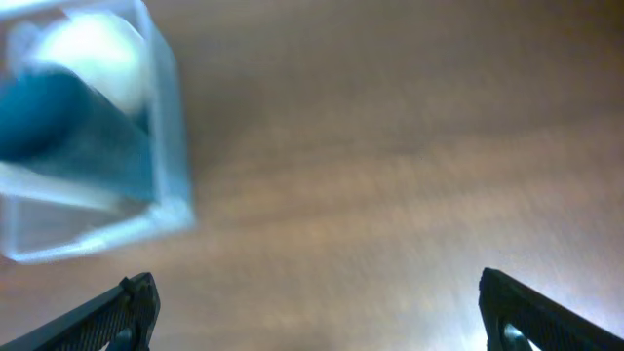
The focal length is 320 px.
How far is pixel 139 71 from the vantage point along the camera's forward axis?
0.454 metres

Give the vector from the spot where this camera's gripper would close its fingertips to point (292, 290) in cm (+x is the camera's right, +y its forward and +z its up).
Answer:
(-2.1, 29.3, -10.7)

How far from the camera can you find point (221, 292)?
39.7cm

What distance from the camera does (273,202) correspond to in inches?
16.55

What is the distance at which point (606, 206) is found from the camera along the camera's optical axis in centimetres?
36.9

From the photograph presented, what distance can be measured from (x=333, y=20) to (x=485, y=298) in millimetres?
481

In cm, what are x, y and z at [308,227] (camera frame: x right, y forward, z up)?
(-0.1, 40.6, -6.8)

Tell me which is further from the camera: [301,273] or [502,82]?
[502,82]

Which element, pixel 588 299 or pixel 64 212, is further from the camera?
pixel 64 212

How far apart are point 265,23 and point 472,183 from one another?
1.266 feet

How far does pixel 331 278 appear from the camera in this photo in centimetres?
38.6

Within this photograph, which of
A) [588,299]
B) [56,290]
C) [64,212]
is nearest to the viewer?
[588,299]

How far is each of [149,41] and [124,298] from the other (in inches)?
15.93

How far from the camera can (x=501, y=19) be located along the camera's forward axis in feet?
1.483

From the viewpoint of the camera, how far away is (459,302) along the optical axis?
0.362 m

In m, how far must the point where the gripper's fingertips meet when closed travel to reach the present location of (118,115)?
0.303

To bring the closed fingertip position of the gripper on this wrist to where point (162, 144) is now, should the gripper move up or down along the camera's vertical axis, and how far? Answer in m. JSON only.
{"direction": "up", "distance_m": 0.069}

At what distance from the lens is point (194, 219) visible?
42.6 cm

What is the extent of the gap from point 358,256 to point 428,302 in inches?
3.72

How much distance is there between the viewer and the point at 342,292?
380 millimetres

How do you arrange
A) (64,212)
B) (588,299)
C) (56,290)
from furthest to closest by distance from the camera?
(64,212)
(56,290)
(588,299)

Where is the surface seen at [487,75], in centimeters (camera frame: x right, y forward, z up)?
(24.4, 43.1, 13.5)

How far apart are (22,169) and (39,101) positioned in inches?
2.34

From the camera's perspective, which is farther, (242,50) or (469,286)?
(242,50)

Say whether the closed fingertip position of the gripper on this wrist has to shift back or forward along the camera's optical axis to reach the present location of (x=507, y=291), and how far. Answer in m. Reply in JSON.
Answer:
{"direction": "back", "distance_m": 0.019}

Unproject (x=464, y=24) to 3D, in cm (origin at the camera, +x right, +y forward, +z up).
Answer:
(22.6, 45.7, 21.8)

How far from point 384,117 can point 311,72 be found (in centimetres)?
12.7
